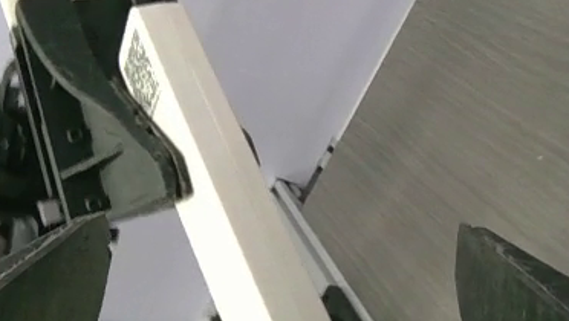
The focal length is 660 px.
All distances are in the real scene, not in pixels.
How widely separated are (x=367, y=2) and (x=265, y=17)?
130mm

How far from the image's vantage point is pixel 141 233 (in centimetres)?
84.4

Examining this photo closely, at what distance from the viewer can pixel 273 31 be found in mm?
780

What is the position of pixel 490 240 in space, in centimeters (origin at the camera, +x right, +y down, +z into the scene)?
(3.9, 1.5, 12.6)

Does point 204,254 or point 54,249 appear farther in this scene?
point 204,254

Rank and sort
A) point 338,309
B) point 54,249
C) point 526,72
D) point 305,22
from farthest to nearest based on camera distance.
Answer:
point 305,22 → point 338,309 → point 526,72 → point 54,249

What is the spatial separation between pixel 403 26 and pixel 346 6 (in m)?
0.094

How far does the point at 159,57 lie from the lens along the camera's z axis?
222 mm

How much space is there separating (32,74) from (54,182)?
4.6 centimetres

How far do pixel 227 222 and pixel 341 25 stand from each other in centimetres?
63.6

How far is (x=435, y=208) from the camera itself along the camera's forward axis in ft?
1.992

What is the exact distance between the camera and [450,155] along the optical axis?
611 millimetres

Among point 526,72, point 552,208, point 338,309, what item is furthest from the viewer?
point 338,309

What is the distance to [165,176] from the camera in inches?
8.48

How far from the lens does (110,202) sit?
269mm

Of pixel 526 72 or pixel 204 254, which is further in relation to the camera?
pixel 526 72

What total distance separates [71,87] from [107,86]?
14 mm

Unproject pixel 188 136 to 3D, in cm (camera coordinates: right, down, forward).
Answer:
(-3.1, -0.8, 21.3)

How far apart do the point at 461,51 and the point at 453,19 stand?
43 millimetres

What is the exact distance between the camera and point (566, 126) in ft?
1.667

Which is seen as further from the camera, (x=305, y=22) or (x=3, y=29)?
(x=305, y=22)

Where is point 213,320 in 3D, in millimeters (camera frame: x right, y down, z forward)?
(-61, 136, 566)

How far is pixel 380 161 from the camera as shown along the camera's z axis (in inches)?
27.58
